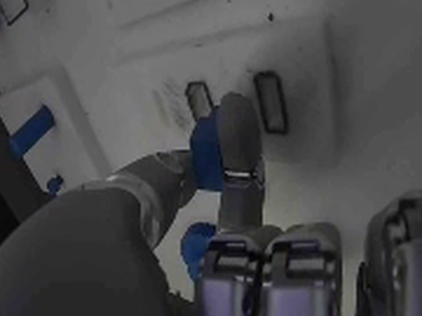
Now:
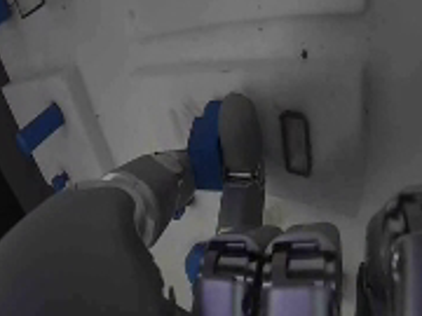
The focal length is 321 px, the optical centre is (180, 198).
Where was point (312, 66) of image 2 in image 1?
[279, 27]
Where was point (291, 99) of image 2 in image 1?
[263, 61]
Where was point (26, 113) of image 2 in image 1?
[17, 120]
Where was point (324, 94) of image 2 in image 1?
[291, 50]
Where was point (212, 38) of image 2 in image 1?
[185, 17]
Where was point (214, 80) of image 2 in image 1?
[191, 57]
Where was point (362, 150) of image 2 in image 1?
[333, 100]
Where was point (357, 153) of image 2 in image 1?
[329, 103]
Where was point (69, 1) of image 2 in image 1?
[52, 3]
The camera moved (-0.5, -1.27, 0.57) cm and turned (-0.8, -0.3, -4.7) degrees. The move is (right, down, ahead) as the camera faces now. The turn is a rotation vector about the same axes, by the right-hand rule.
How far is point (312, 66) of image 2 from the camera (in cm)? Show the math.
Same point in image 1: (279, 27)
Lens distortion: too large to triangulate
Depth: about 10.3 cm
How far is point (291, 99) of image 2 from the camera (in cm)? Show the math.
Same point in image 1: (263, 61)
Lens distortion: too large to triangulate
Depth: about 11.2 cm
